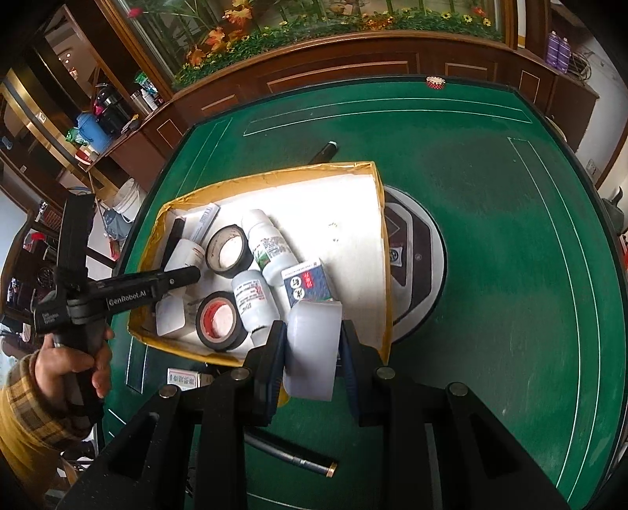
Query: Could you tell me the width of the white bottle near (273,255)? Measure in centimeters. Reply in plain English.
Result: To fit around the white bottle near (273,255), the fingers should spread 3.2 cm.
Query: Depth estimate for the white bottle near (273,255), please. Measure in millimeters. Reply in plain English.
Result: The depth of the white bottle near (273,255) is 207 mm.
